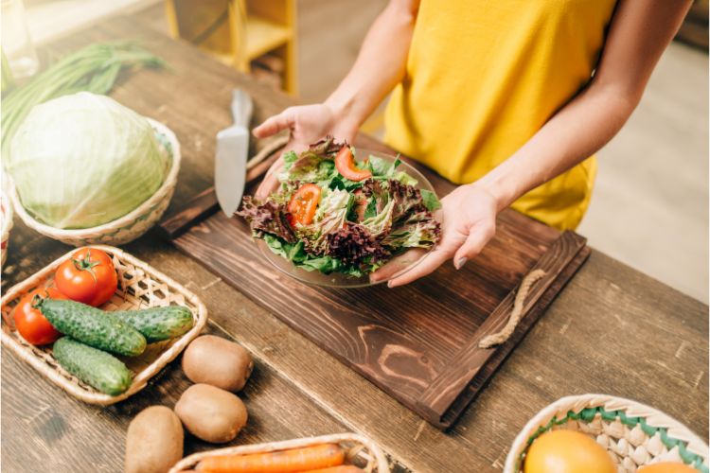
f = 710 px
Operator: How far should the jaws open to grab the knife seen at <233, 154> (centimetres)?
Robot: 3.9 centimeters
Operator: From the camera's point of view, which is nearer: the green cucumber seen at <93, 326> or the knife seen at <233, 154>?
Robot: The green cucumber
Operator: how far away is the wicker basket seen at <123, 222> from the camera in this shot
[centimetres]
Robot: 79.1 centimeters
